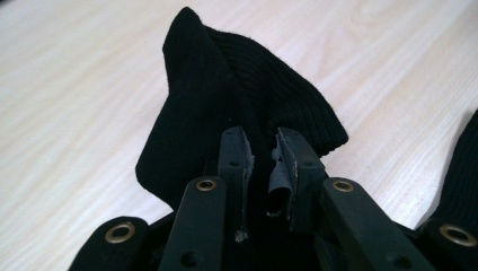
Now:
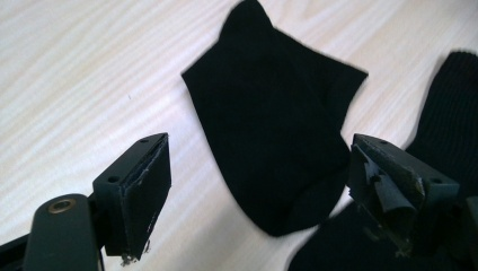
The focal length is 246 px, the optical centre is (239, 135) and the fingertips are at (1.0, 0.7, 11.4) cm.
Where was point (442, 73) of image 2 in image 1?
[468, 133]
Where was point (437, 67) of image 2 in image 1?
[463, 124]
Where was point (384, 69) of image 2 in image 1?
[403, 129]
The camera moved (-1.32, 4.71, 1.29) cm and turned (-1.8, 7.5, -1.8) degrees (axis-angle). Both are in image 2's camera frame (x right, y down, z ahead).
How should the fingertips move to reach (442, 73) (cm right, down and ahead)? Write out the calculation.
In image 1: (468, 133)
Lens distortion: small
With the camera's turn undone = (468, 133) rotated by (1.8, -7.5, 1.8) degrees = (414, 132)
Parallax in y = 132 - 73 = 59 px
Pixels from centre = 132 - 135 = -3 px
Depth = (focal length * move down - pixels from centre * move ahead) / parallax = (246 * 4.71 - (-3) * 1.29) / 59 = (1158.66 - (-3.87)) / 59 = 1162.53 / 59 = 19.7 cm
Right of the camera ~ 16.5 cm
Down from the camera ~ -5.0 cm
Offset = (right, down, depth) - fingertips = (16.5, -5.0, 19.7) - (1.0, 0.7, 11.4) = (15.5, -5.7, 8.3) cm
If I closed now, would that point be between the fingertips? no
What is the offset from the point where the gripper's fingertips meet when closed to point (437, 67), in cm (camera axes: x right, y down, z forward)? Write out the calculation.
In image 1: (463, 124)
Lens distortion: small
With the camera's turn undone = (463, 124) rotated by (1.8, -7.5, 1.8) degrees = (411, 124)
Parallax in y = 124 - 67 = 57 px
Pixels from centre = 124 - 135 = -11 px
Depth = (focal length * move down - pixels from centre * move ahead) / parallax = (246 * 4.71 - (-11) * 1.29) / 57 = (1158.66 - (-14.19)) / 57 = 1172.85 / 57 = 20.6 cm
Right of the camera ~ 16.9 cm
Down from the camera ~ -5.8 cm
Offset = (right, down, depth) - fingertips = (16.9, -5.8, 20.6) - (1.0, 0.7, 11.4) = (15.9, -6.5, 9.2) cm
If I closed now, would that point be between the fingertips? no
